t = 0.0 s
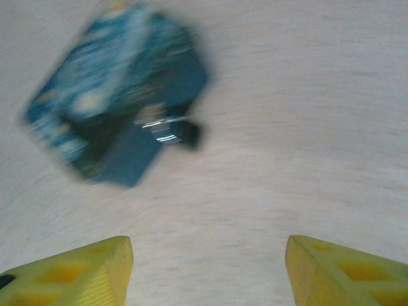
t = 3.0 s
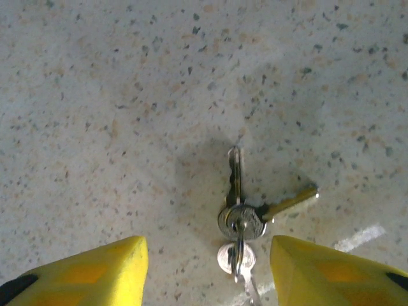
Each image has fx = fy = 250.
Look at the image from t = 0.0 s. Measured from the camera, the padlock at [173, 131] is 25.7 cm away.
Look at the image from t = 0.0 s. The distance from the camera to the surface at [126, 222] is 27.9 cm.
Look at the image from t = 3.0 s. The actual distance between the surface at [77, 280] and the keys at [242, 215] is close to 6.3 cm.
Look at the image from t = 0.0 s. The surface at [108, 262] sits 7.4 cm from the camera.
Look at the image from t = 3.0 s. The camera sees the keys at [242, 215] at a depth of 10.4 cm.
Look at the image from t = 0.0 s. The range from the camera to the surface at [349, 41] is 25.5 cm.
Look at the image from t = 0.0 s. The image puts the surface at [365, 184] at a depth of 21.9 cm.
